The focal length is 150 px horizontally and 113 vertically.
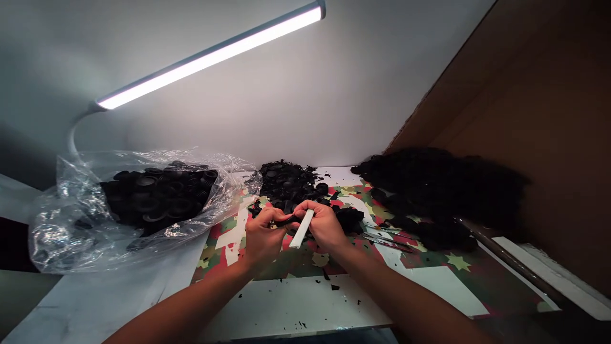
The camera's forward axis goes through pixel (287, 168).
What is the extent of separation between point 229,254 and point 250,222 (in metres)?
0.155

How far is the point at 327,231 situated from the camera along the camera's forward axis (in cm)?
24.4

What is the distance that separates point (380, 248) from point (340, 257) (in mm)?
162

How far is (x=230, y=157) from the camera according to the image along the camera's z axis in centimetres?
43.9

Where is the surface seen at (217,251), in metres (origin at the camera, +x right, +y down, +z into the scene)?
(-0.154, 0.242, 0.328)

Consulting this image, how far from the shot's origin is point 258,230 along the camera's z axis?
0.245 m

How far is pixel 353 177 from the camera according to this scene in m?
0.544

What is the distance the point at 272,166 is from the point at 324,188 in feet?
0.664

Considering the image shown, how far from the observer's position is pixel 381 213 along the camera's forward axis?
0.406 metres

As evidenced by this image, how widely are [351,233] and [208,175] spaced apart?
41.3cm

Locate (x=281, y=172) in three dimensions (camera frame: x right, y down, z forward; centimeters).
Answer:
(-1.8, 1.5, 50.5)

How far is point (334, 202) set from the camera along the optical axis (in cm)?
44.7

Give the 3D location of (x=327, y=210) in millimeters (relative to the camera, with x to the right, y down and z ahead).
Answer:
(73, 102, 271)

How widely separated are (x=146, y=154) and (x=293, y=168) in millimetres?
405

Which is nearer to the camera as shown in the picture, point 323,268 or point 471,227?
point 323,268

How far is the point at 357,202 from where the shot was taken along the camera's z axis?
44.3 centimetres

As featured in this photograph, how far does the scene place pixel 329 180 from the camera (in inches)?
20.85

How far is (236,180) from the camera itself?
0.447 m

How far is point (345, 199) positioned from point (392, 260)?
0.646ft
